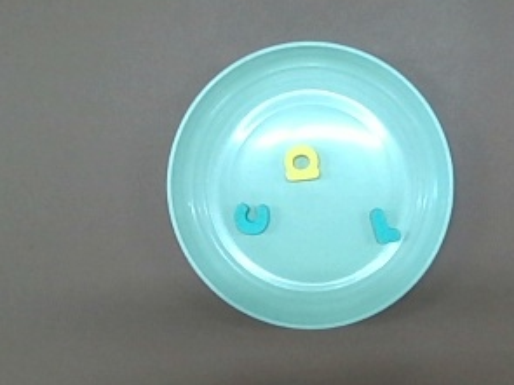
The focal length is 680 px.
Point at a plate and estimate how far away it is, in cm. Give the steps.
Location: (311, 175)
Edge pixels: (310, 42), (310, 328)
Apparent span = 328 - 42 = 286 px
Actual span ≈ 19.8 cm
Distance = focal length × actual span / apparent span = 680 × 19.8 / 286 = 47.1 cm
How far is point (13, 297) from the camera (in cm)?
50.2
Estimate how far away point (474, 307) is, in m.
0.497
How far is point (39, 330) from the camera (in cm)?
50.4
